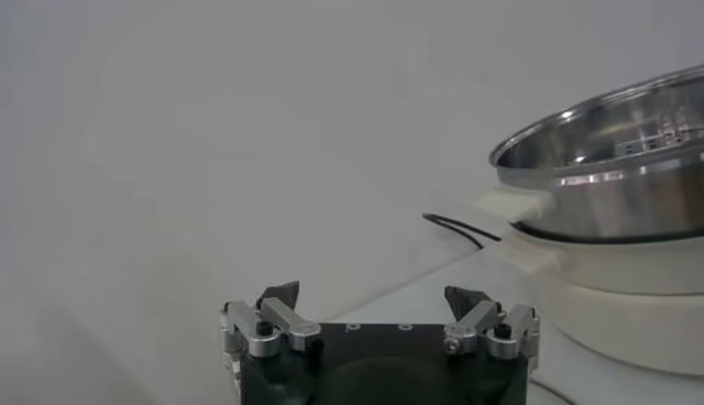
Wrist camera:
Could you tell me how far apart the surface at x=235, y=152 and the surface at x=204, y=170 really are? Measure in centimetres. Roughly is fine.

Approx. 5 centimetres

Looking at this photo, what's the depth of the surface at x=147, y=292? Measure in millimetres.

Approx. 559 millimetres

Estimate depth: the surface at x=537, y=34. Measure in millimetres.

Approx. 649 millimetres

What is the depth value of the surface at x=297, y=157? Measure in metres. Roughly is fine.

Approx. 0.59 metres

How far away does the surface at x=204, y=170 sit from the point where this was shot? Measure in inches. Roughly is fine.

Approx. 22 inches

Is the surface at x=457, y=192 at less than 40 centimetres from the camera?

No

